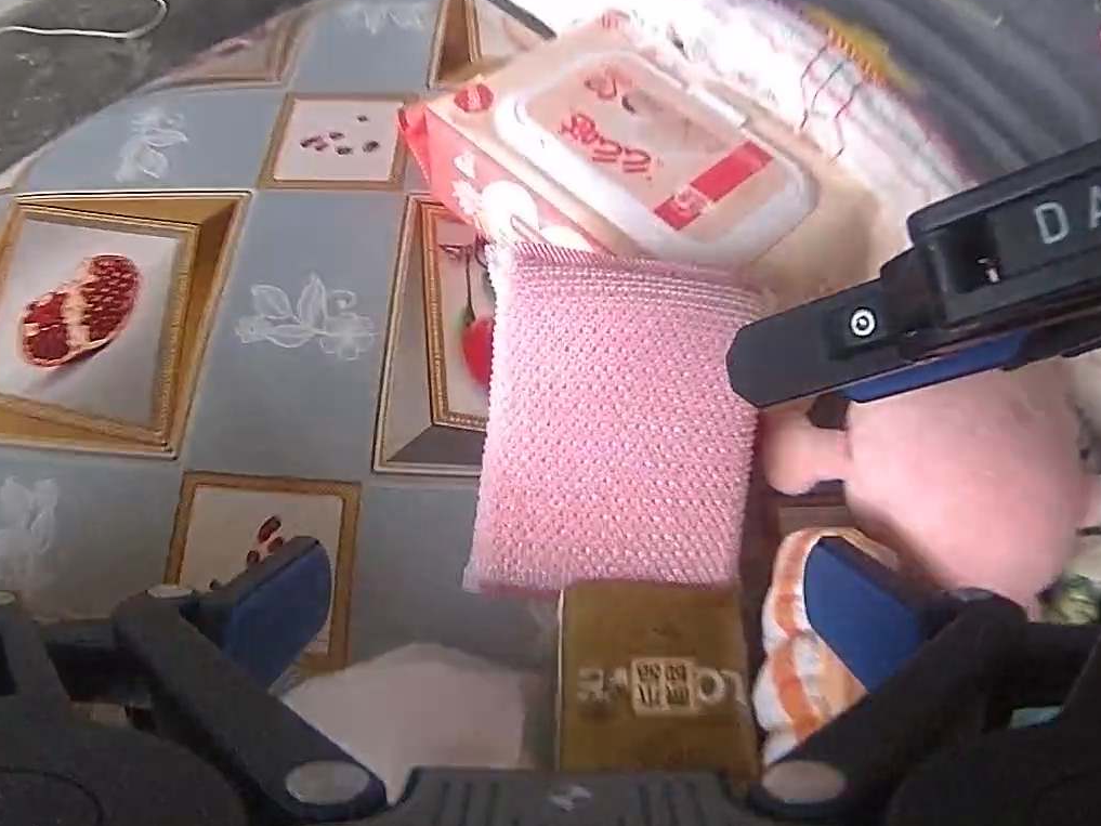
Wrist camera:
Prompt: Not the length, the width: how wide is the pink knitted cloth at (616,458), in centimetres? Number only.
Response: 8.0

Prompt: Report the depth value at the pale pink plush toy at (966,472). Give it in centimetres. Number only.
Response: 22.2

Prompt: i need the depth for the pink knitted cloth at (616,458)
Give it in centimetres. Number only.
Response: 24.1

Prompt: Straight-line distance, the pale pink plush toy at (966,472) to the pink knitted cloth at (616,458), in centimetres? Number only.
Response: 10.7

